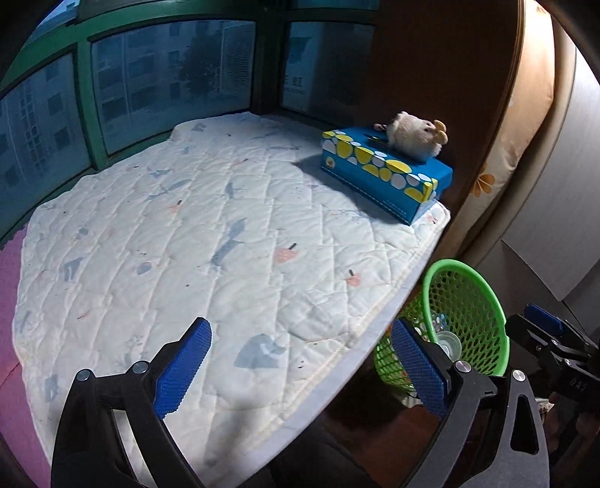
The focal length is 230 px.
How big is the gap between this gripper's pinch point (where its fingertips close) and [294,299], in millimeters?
126

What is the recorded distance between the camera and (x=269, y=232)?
32.3 cm

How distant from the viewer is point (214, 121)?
615 millimetres

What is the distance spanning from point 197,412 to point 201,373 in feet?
0.134

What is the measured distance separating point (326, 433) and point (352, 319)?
231mm

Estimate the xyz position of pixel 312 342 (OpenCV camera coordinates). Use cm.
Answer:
(1.4, 8.8, 22.2)

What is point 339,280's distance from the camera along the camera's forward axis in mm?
278

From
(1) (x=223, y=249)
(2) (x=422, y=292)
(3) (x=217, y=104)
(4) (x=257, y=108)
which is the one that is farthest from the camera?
(4) (x=257, y=108)

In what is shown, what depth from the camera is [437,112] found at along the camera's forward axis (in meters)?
0.338

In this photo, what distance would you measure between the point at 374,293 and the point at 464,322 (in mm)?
374

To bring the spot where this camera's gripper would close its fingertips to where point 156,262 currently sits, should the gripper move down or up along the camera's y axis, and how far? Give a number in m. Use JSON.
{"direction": "up", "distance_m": 0.025}

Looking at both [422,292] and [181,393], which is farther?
[422,292]

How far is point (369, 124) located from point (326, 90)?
522 mm

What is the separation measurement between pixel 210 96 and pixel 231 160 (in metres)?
0.393

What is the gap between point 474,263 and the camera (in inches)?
26.79

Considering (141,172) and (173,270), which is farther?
(141,172)

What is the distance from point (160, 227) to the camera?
0.313 m

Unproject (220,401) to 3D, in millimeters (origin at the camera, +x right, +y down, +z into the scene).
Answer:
(-73, 134, 173)

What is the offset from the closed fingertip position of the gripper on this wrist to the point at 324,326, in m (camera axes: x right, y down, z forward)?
(0.027, 0.039, 0.102)

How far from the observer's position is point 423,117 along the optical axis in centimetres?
36.5

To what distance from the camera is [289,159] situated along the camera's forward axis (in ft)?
1.574

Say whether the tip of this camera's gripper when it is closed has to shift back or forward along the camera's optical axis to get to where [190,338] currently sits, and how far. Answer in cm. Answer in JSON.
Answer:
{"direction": "back", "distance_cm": 4.1}

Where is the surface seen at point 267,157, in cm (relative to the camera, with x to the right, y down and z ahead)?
(-7.1, -21.7, 47.9)

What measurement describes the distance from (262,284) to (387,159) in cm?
27.3

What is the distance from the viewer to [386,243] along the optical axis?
12.97 inches

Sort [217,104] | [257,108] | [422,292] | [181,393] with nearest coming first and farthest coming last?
1. [181,393]
2. [422,292]
3. [217,104]
4. [257,108]

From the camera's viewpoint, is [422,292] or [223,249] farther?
[422,292]
